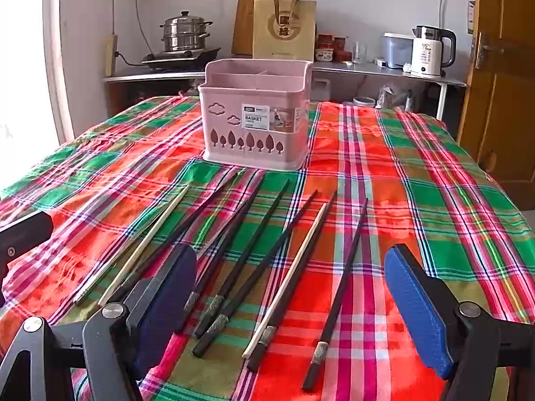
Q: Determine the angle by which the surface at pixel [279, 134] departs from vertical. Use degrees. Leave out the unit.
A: 5
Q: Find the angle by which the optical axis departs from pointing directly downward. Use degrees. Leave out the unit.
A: 57
